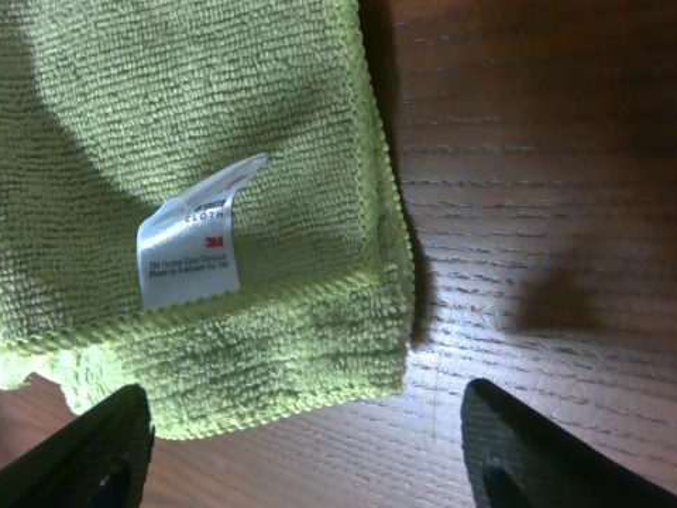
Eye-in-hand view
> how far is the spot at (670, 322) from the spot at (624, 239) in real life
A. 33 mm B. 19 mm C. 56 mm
B. 19 mm
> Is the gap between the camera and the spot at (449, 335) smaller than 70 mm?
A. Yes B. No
B. No
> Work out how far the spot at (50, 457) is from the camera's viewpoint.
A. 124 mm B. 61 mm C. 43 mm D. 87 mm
B. 61 mm
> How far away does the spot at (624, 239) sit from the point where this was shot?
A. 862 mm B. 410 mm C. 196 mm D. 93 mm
D. 93 mm
